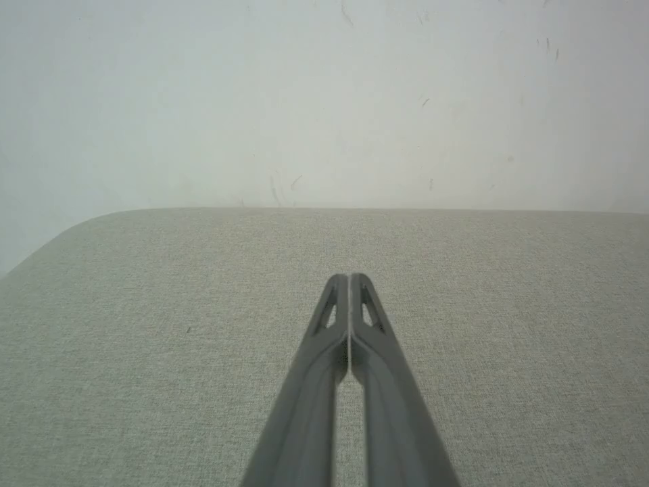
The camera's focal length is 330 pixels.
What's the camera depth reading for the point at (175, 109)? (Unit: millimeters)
518 mm
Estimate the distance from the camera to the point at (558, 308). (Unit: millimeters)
249 mm
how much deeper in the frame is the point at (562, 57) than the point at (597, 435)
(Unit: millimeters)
266 mm
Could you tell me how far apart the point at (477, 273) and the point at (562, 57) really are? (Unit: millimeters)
373 mm
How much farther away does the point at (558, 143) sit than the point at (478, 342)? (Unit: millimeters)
266 mm
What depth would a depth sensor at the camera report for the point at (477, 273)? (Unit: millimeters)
293 mm
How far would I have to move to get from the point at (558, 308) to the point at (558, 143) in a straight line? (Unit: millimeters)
369 mm
